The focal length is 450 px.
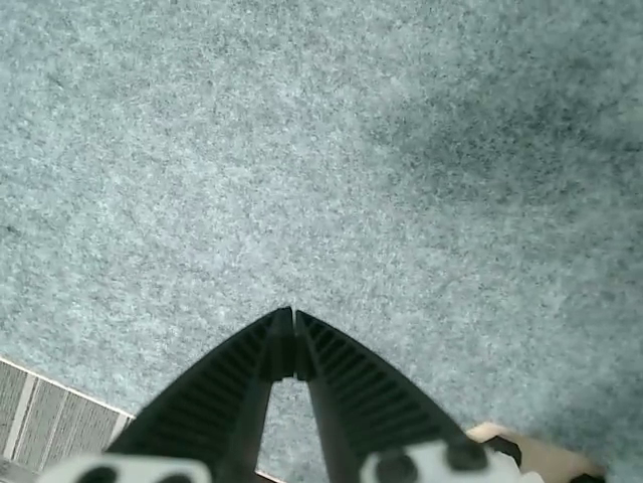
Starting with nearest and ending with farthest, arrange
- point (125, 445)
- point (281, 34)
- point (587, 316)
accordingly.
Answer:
point (125, 445), point (281, 34), point (587, 316)

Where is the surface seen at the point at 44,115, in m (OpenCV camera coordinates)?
(-0.133, -0.061, 0.220)

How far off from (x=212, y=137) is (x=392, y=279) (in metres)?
0.112

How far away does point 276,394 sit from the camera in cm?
25.4

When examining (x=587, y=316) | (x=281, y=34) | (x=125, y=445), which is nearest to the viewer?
(x=125, y=445)

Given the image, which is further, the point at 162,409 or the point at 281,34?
the point at 281,34

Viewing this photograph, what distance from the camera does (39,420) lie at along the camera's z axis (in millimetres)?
1079

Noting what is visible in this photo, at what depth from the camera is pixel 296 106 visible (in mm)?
210

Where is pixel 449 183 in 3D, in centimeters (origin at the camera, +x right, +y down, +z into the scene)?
(6.1, -2.8, 21.4)

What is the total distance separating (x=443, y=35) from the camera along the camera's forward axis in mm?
197

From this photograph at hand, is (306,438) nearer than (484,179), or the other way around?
(484,179)

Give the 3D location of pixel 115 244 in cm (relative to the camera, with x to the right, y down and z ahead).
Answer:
(-10.6, 0.1, 23.5)

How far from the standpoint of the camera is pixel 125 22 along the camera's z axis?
0.675ft

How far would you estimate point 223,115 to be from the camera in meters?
0.214

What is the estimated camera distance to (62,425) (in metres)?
1.082

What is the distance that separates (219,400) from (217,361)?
0.042ft

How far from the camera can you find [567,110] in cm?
20.2

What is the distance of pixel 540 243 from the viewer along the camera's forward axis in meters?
0.218

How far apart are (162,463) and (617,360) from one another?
23.7 cm

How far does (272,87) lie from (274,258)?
82 millimetres

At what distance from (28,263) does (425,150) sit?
0.213m

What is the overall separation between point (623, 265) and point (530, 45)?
112mm

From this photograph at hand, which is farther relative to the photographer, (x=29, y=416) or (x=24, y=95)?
(x=29, y=416)
